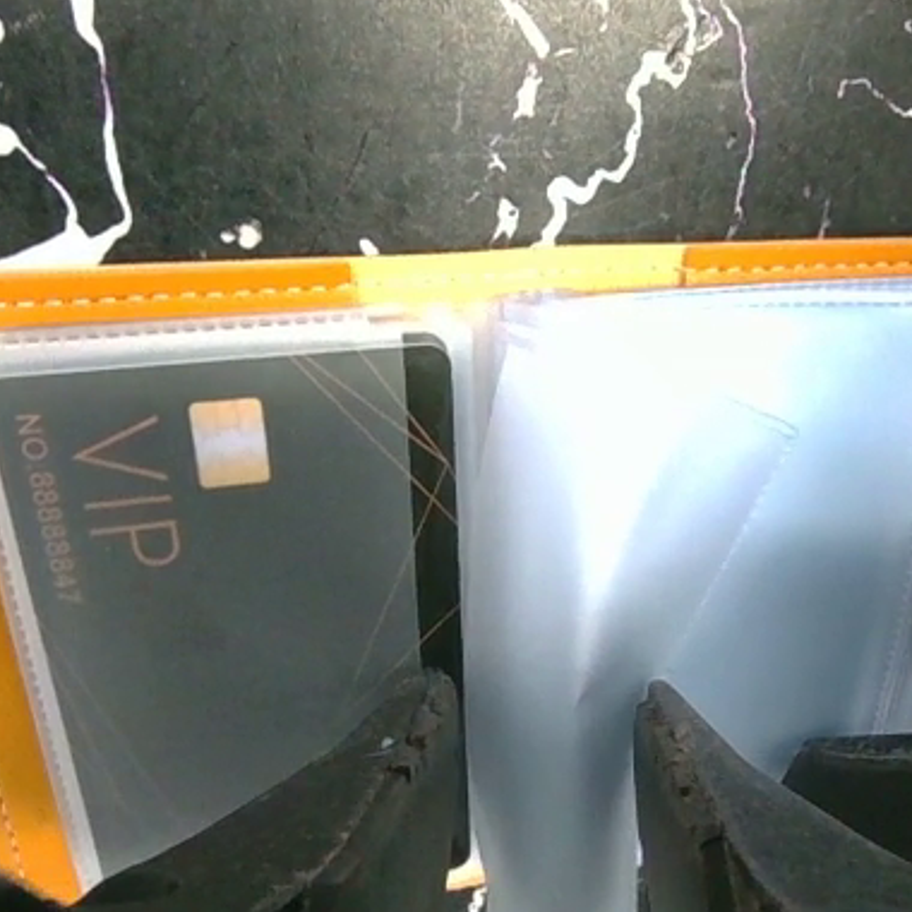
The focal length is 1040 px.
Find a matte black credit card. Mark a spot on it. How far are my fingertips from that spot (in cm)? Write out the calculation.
Where the fingertips would meet: pixel (540, 695), depth ≈ 14.9 cm
Matte black credit card: pixel (226, 495), depth ≈ 12.8 cm
Ahead = object depth - fingertip depth = 12.8 - 14.9 = -2.1 cm
Right of the fingertips ≈ -3.9 cm
Down from the fingertips ≈ -2.7 cm
Distance = sqrt(ahead^2 + right^2 + down^2) = sqrt((-2.1)^2 + (-3.9)^2 + (-2.7)^2) = 5.2 cm
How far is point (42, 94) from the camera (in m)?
0.113
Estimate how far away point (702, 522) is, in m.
0.140
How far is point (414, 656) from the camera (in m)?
0.145
